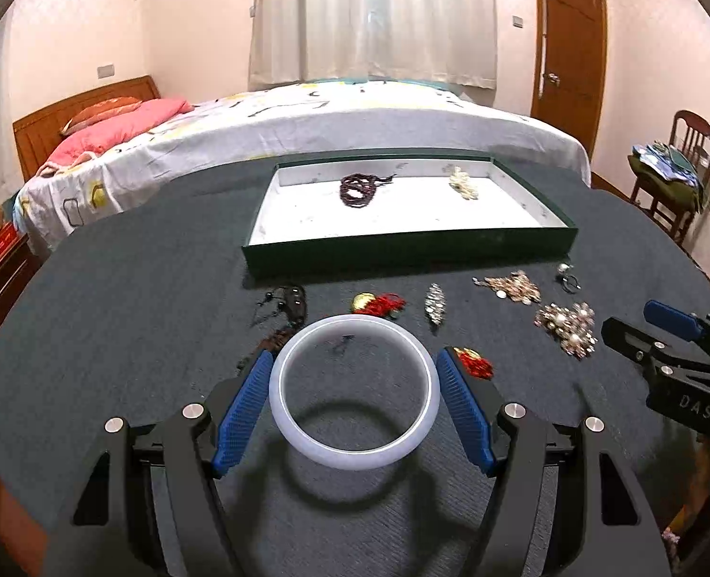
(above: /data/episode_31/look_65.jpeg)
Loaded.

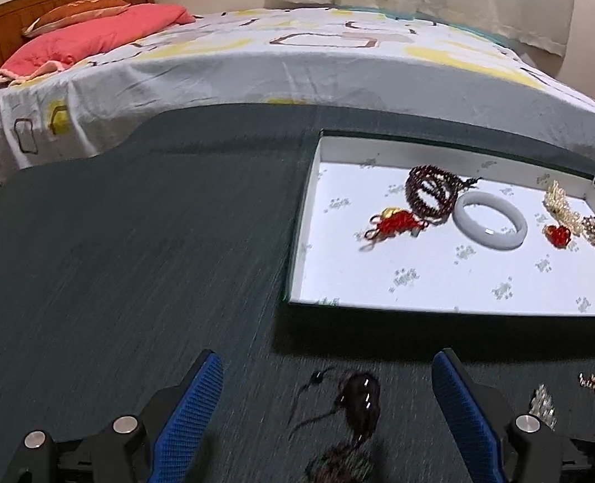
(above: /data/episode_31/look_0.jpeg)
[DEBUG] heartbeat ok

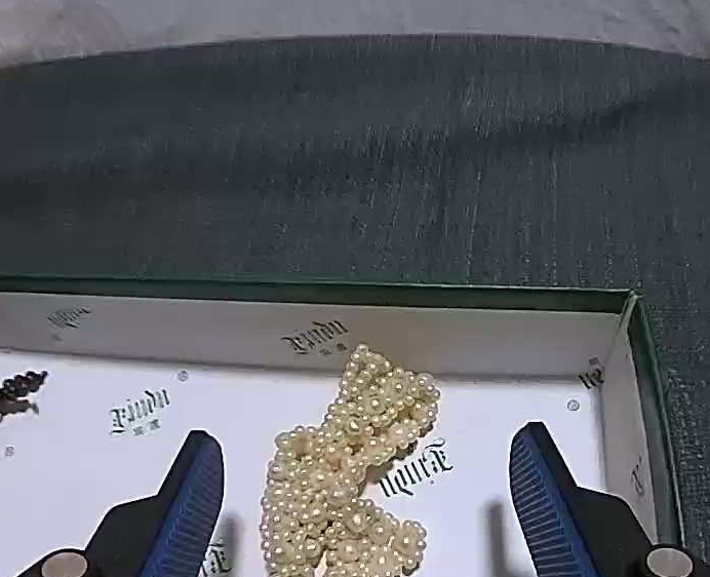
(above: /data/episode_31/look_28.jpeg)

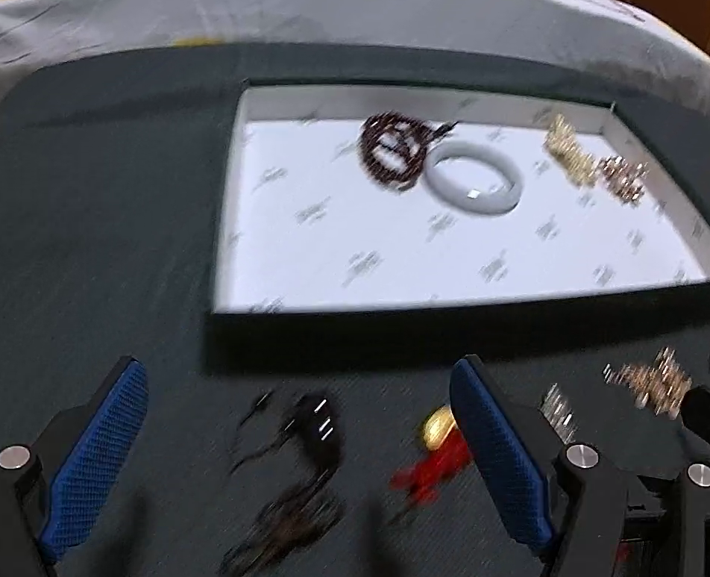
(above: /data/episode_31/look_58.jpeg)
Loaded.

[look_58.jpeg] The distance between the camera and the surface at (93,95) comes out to 36.5 cm.
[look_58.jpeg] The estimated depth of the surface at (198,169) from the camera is 28.5 cm.
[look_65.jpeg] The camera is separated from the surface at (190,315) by 21.5 cm.
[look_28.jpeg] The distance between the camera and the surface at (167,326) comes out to 16.4 cm.
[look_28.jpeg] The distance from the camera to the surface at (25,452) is 16.2 cm.
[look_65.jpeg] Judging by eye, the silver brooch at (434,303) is 20.9 cm from the camera.
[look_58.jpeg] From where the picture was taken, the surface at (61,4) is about 43.0 cm away.
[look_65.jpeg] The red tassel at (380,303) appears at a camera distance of 20.8 cm.
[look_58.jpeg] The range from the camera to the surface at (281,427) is 18.2 cm.
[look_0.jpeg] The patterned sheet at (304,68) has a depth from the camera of 51.6 cm.
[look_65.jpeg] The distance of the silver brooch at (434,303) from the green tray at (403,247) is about 5.4 cm.
